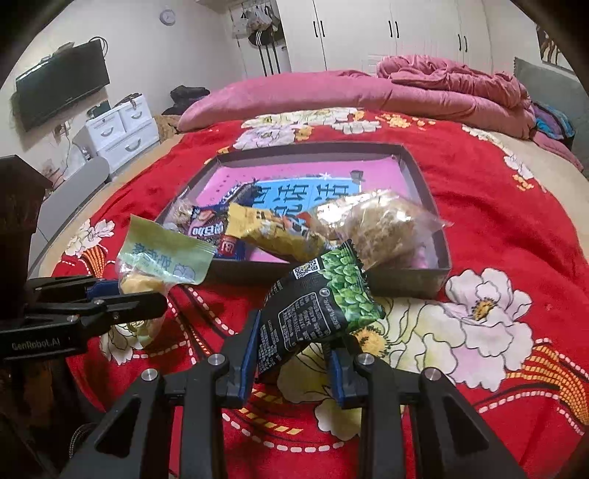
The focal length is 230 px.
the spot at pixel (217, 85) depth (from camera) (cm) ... 214.1
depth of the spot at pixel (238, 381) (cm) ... 7.1
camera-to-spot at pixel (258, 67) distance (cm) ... 239.4
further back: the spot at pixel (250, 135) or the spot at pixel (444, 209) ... spot at pixel (250, 135)
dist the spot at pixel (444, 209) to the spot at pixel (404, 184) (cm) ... 6.1
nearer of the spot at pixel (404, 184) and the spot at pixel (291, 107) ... spot at pixel (404, 184)
